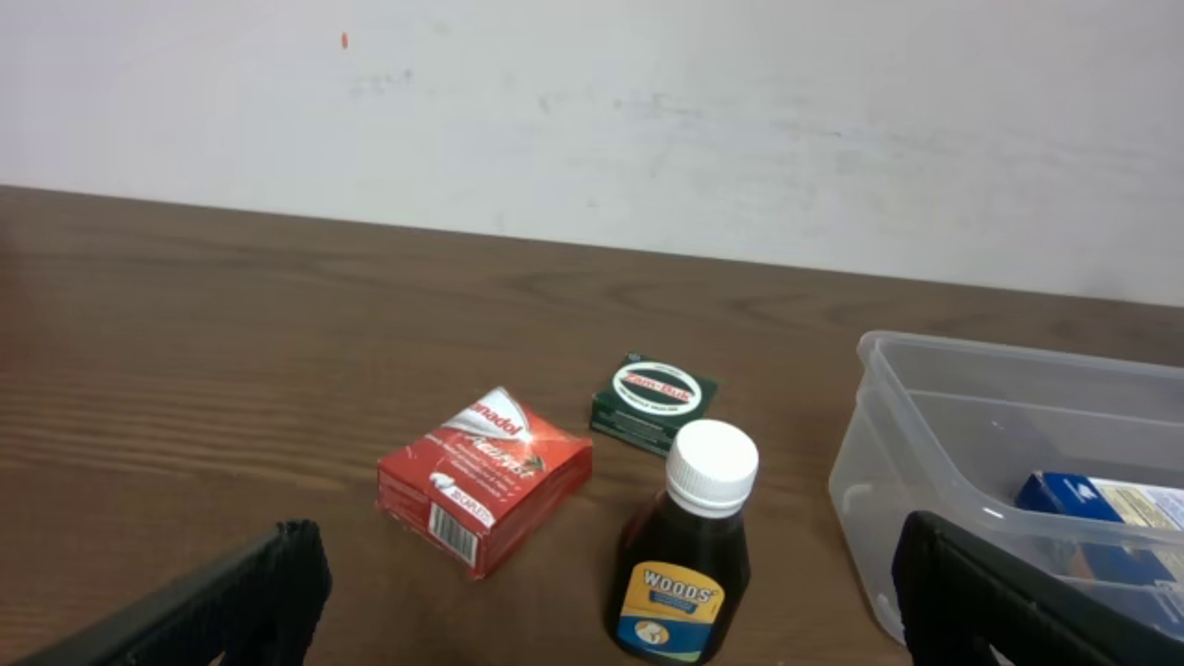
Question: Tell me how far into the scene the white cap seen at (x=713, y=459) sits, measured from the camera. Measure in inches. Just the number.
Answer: 8.0

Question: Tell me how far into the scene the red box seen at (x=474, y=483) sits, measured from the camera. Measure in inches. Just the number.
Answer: 11.0

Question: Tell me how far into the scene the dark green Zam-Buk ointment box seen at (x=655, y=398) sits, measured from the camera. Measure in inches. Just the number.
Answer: 14.6

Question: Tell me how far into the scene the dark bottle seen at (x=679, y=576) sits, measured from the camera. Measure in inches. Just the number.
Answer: 8.7

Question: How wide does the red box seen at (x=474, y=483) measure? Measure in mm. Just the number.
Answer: 81

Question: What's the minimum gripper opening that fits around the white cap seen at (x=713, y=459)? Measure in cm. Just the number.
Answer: 2.9

